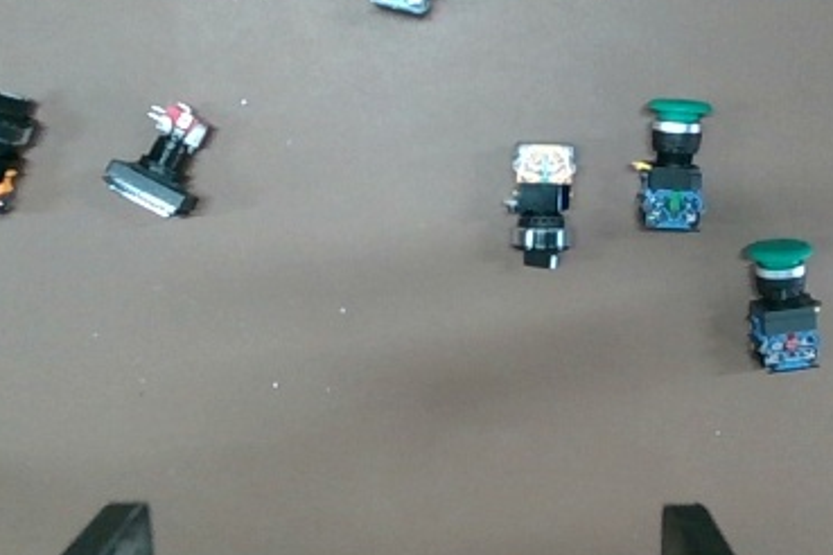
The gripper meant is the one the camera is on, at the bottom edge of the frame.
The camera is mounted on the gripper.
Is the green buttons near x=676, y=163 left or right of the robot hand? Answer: Right
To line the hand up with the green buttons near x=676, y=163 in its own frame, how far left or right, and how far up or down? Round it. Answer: Right: 15 centimetres, up: 5 centimetres
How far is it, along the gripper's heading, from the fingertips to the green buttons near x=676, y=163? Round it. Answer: 37 centimetres
